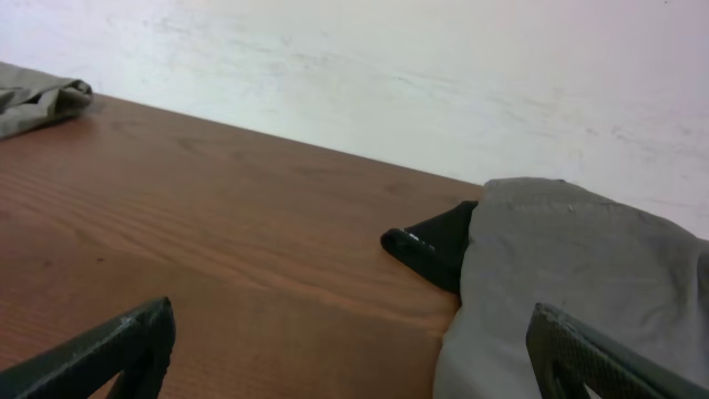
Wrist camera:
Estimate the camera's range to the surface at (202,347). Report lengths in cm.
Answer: 26.8 centimetres
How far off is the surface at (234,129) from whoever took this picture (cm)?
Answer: 63.0 centimetres
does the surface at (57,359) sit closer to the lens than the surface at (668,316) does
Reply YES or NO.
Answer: YES
